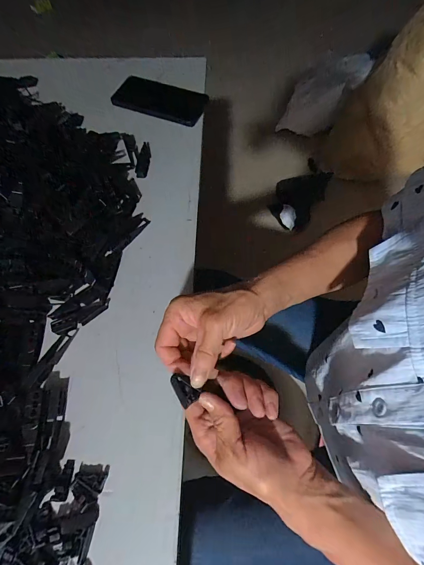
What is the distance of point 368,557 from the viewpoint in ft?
0.704

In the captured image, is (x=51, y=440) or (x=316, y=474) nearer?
(x=316, y=474)

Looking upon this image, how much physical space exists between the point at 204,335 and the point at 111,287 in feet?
0.575

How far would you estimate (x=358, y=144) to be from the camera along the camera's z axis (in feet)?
3.353

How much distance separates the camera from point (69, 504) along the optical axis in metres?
0.274

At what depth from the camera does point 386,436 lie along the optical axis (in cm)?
21.4

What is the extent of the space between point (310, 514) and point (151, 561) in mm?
155

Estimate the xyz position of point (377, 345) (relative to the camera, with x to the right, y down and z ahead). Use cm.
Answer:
(12.6, 4.8, 21.8)

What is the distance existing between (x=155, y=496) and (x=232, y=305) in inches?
7.90

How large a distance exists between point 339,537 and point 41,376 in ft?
1.031

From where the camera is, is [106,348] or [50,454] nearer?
[50,454]

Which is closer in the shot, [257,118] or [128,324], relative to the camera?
[128,324]

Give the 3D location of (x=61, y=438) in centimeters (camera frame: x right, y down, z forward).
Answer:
(-15.4, 16.0, 29.3)

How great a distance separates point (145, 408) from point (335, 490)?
0.194 meters

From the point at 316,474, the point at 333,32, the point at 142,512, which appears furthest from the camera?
the point at 333,32

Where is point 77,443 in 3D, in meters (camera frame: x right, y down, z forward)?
(-0.139, 0.167, 0.297)

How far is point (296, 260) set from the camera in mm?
298

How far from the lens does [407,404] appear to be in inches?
7.94

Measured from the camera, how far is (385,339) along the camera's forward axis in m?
0.215

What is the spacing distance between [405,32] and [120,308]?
3.605 ft

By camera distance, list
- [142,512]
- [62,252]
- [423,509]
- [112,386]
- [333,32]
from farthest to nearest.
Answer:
[333,32]
[62,252]
[112,386]
[142,512]
[423,509]

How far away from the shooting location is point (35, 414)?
11.48 inches

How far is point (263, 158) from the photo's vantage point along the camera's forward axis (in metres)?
1.100
